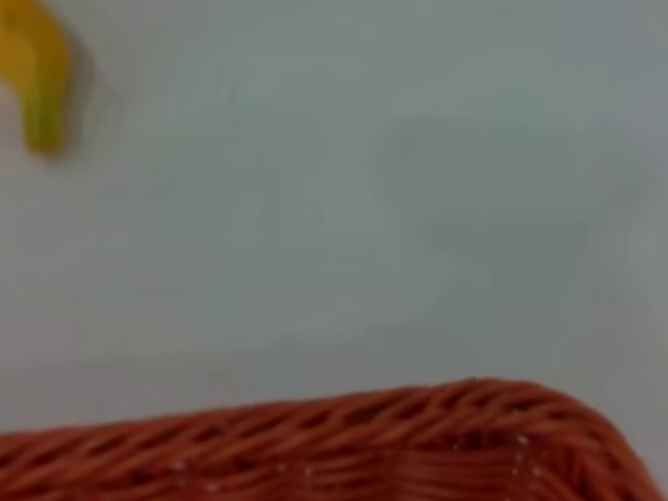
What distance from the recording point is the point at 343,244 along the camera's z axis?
0.384 m

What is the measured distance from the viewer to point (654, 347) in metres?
0.361

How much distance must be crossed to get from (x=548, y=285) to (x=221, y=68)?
156mm

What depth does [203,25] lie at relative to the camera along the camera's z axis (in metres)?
0.440

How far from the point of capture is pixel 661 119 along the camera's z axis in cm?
41.0

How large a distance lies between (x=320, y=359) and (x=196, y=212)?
0.075 metres

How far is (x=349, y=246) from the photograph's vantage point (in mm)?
384

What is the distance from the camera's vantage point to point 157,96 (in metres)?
0.421

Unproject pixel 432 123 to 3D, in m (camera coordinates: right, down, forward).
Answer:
(0.038, -0.049, 0.411)

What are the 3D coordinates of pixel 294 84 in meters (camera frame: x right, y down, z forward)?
(-0.016, -0.066, 0.423)

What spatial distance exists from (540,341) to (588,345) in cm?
1.6

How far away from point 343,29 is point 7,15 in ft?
0.425

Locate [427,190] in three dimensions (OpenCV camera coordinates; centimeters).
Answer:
(3.4, -2.2, 39.5)

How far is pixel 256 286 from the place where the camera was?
1.230 ft

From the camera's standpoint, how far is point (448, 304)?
0.370 m

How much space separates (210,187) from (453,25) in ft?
0.406

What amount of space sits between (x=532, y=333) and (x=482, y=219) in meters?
0.048

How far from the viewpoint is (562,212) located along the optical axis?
0.389m
